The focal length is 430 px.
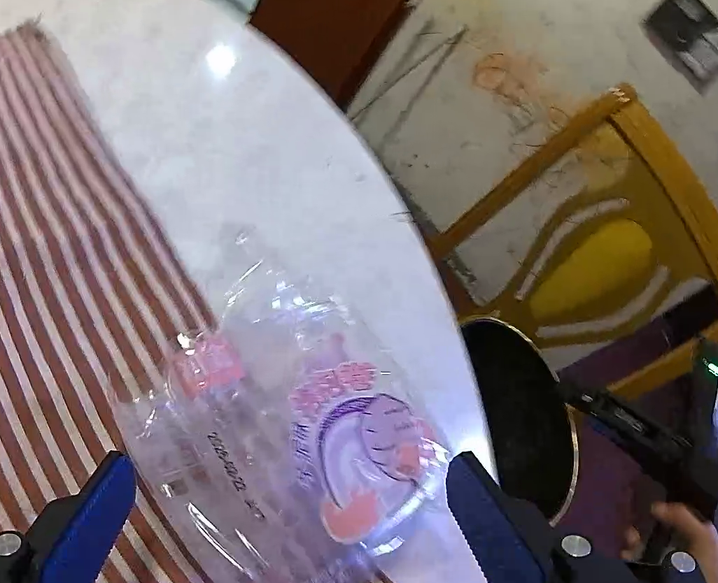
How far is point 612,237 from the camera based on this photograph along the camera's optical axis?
58.0cm

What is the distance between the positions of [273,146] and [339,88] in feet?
5.43

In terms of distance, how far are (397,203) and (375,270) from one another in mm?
73

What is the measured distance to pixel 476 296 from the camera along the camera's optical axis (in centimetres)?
166.4

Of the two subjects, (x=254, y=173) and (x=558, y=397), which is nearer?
(x=254, y=173)

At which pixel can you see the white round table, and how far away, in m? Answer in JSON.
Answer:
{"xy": [264, 131], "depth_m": 0.266}

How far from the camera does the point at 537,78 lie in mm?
1218

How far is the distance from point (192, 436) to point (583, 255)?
0.64 m

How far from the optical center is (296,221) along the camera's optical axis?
0.771 ft

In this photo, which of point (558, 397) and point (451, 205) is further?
point (451, 205)

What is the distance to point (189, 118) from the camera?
237 millimetres

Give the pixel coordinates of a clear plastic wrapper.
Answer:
(285, 446)

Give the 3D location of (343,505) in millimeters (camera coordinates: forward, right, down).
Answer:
(124, -3, 67)

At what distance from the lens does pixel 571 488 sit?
1.376 ft

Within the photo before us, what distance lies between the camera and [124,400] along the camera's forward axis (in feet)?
0.45

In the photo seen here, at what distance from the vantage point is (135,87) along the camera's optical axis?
230 millimetres

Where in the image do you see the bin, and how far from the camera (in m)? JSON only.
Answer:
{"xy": [516, 418], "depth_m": 0.537}

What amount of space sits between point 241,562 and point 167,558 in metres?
0.03

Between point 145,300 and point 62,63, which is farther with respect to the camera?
point 62,63

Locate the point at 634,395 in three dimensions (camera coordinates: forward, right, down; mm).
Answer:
(556, 434, 143)
